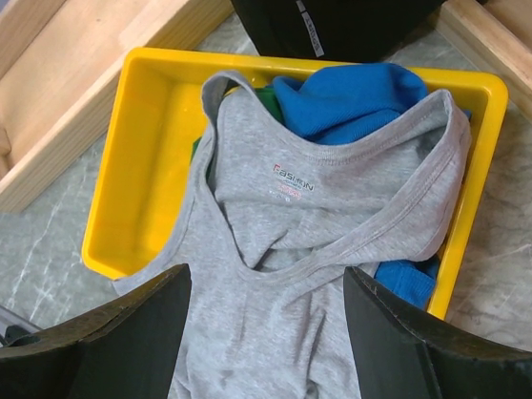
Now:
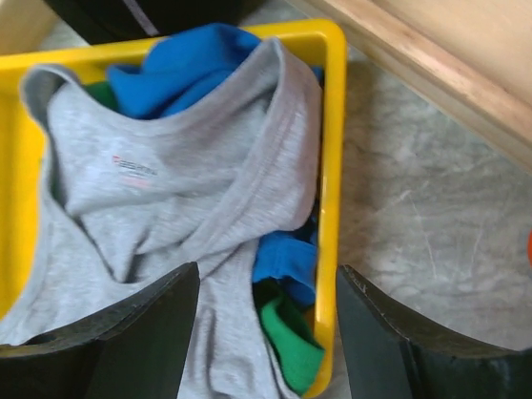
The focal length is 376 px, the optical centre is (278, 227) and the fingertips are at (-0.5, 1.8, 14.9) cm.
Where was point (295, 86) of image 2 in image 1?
[455, 138]
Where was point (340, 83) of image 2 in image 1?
[494, 137]
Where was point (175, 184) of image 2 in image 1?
[327, 202]
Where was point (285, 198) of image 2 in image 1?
[420, 234]
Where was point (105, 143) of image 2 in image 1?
[268, 151]
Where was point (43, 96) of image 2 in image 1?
[215, 95]
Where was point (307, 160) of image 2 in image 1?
[448, 205]
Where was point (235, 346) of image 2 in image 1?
[338, 347]
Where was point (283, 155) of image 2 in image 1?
[429, 197]
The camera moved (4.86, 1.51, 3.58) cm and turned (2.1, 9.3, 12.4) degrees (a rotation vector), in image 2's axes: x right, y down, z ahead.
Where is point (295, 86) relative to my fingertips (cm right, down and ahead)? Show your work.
In image 1: (455, 138)
Lens distortion: small
Without the rotation = (455, 138) rotated by (-2.1, -9.3, -12.4) degrees = (365, 130)
Shift in x = 365 − 295 = 70 px
Pixels from centre = 365 − 278 = 87 px
Depth = (focal length × move right − pixels from centre × move ahead) ÷ shift = (376 × 4.86 − 87 × 3.58) ÷ 70 = (1827.36 − 311.46) ÷ 70 = 1515.9 ÷ 70 = 21.7 cm
Right of the camera = (x − centre x) × depth ÷ focal length = (295 − 278) × 21.7 ÷ 376 = 1.0 cm
Down from the camera = (y − centre y) × depth ÷ focal length = (86 − 227) × 21.7 ÷ 376 = -8.1 cm
From the fingertips = (right, down, depth) − fingertips = (1.0, -8.1, 21.7) − (-0.5, 1.8, 14.9) = (1.5, -9.9, 6.8) cm
Between the fingers? no
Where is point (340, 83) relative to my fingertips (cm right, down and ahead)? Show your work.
In image 1: (494, 137)
Lens distortion: small
Without the rotation = (494, 137) rotated by (-2.1, -9.3, -12.4) degrees = (398, 123)
Shift in x = 398 − 340 = 58 px
Pixels from centre = 398 − 278 = 120 px
Depth = (focal length × move right − pixels from centre × move ahead) ÷ shift = (376 × 4.86 − 120 × 3.58) ÷ 58 = (1827.36 − 429.6) ÷ 58 = 1397.76 ÷ 58 = 24.1 cm
Right of the camera = (x − centre x) × depth ÷ focal length = (340 − 278) × 24.1 ÷ 376 = 4.0 cm
Down from the camera = (y − centre y) × depth ÷ focal length = (83 − 227) × 24.1 ÷ 376 = -9.2 cm
From the fingertips = (right, down, depth) − fingertips = (4.0, -9.2, 24.1) − (-0.5, 1.8, 14.9) = (4.5, -11.0, 9.2) cm
Between the fingers? no
